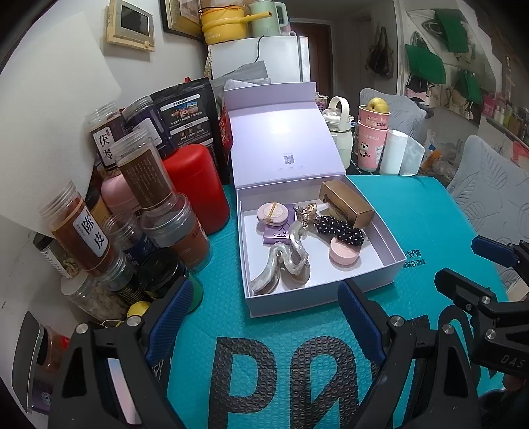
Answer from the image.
Query: If the camera's axes are x right, y down, z forward, what are the coordinates of the red canister relative to the camera, in inches?
Result: -4.3, -3.2, 11.4
Query: Compute the position of the pink round compact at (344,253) relative to the camera in inches. Axis convention: x right, y down, z forward.
Result: 4.8, 1.8, 11.3
